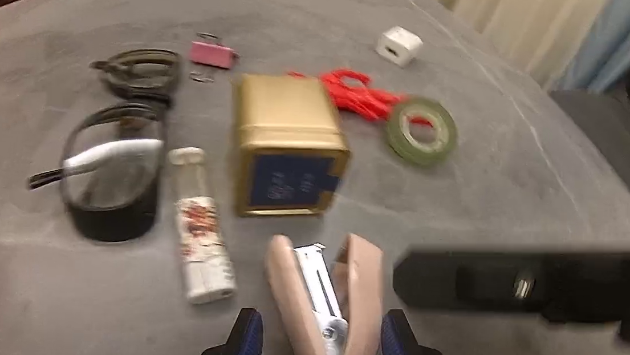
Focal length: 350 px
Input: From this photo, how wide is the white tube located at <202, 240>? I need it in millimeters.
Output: 19 mm
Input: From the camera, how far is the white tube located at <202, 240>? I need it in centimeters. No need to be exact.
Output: 14 cm
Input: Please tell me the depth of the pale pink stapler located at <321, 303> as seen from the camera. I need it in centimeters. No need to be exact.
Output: 12 cm
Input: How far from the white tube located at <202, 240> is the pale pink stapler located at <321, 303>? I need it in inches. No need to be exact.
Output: 2 in
